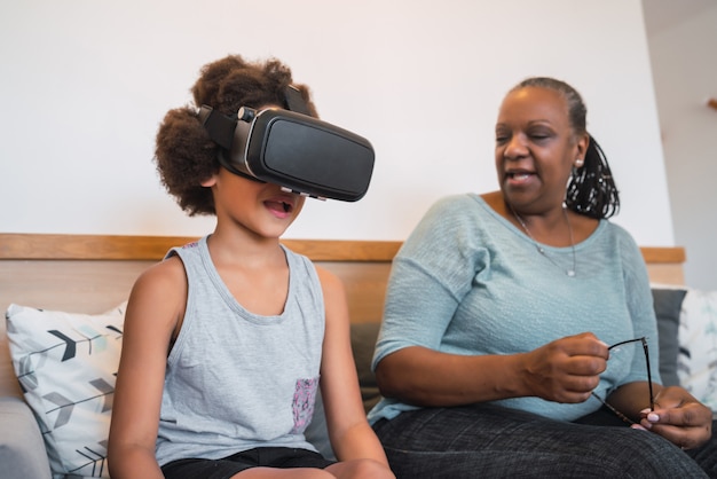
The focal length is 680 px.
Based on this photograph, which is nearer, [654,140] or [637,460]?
[637,460]

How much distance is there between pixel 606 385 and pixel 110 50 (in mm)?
1239

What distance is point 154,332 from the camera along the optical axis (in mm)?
907

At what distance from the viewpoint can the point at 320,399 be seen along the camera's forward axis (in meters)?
1.33

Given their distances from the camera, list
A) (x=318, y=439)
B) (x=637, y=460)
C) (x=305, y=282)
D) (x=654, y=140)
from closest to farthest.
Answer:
1. (x=637, y=460)
2. (x=305, y=282)
3. (x=318, y=439)
4. (x=654, y=140)

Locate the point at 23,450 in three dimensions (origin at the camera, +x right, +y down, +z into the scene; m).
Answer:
(-0.41, 0.26, 0.84)

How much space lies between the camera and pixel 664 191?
2471mm

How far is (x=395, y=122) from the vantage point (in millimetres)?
1889

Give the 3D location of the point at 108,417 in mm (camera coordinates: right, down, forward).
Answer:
(-418, 297, 1142)

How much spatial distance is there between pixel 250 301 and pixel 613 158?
5.74 ft

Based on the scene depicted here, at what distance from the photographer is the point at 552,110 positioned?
1.39 m

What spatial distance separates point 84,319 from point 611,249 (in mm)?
1048

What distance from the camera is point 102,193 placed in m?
1.46

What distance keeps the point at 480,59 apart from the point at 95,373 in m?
1.46

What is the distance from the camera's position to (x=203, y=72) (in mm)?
1091

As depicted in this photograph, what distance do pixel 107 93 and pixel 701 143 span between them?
131 inches

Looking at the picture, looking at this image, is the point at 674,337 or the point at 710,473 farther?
the point at 674,337

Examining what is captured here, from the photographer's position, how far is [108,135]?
1476 mm

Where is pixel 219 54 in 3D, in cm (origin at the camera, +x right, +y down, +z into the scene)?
(-33, -44, 163)

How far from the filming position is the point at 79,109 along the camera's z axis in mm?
1447

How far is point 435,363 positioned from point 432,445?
5.1 inches

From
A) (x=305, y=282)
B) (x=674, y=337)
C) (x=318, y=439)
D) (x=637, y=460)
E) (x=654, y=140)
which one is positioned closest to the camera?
(x=637, y=460)
